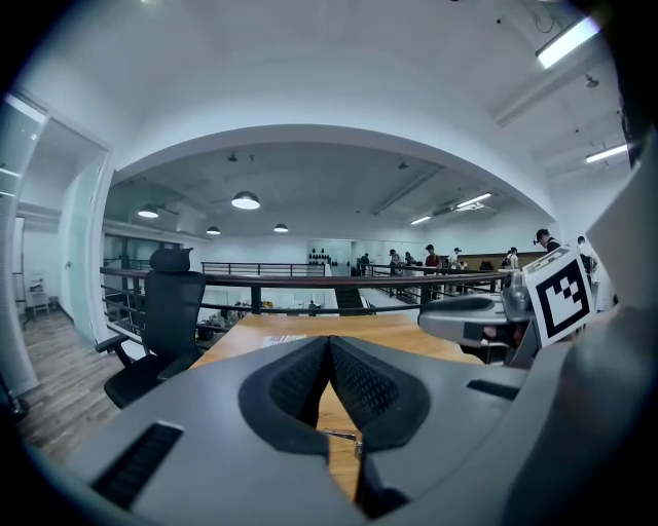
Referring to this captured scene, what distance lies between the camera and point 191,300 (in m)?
0.754

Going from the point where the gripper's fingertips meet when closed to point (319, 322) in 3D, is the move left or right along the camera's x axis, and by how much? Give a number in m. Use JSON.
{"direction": "left", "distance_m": 0.072}

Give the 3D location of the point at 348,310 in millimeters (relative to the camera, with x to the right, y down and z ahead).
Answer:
(133, 376, 1131)

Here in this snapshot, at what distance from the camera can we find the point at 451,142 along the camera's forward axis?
1271 millimetres

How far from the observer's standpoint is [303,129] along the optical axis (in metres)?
1.132

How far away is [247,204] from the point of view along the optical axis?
9.572 feet

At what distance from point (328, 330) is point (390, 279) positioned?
0.632 m

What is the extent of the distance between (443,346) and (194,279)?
4.601 ft

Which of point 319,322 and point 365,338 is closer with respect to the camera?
point 365,338

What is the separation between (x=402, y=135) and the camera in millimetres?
1178

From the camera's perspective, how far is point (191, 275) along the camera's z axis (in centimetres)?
79.6

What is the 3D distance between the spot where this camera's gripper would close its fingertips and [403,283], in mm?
1179

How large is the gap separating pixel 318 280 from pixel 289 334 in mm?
448

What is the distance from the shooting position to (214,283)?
101.1 centimetres

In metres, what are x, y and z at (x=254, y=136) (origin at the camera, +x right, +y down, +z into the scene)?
(-0.699, -1.154, 1.130)

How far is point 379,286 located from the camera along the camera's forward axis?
44.33 inches

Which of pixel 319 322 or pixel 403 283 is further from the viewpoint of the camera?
pixel 403 283

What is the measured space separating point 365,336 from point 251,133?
179.8cm

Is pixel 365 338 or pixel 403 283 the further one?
pixel 403 283

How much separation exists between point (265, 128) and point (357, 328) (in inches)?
67.16

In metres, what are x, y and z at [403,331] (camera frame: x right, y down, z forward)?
(0.396, 0.383, 0.756)

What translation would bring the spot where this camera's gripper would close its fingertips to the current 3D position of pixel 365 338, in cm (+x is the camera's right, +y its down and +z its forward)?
(15.8, 31.3, 56.9)

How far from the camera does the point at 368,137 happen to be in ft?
3.990

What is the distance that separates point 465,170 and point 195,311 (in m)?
3.030
